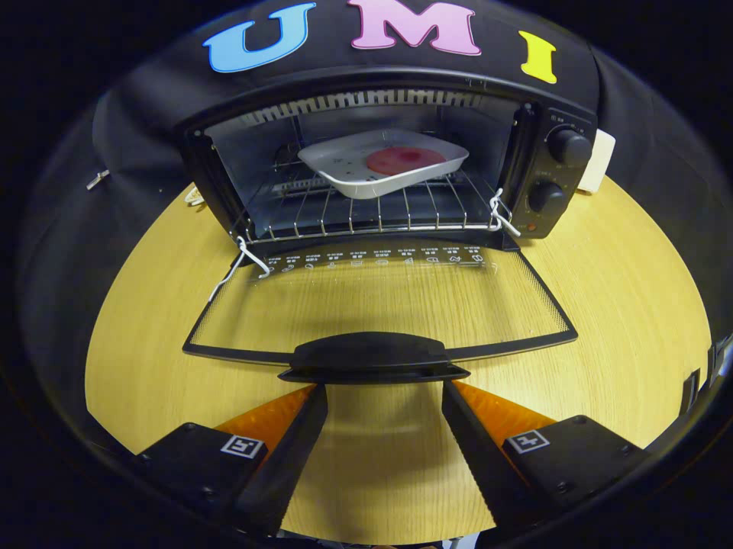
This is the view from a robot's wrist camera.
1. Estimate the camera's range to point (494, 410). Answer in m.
Approximately 0.093 m.
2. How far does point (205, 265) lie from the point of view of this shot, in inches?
Approximately 10.4 in.
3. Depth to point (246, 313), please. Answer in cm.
Approximately 21.5 cm.
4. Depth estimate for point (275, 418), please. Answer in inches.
Approximately 3.9 in.
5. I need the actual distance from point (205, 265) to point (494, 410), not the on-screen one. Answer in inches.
Approximately 12.8 in.
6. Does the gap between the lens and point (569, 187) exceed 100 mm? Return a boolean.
True
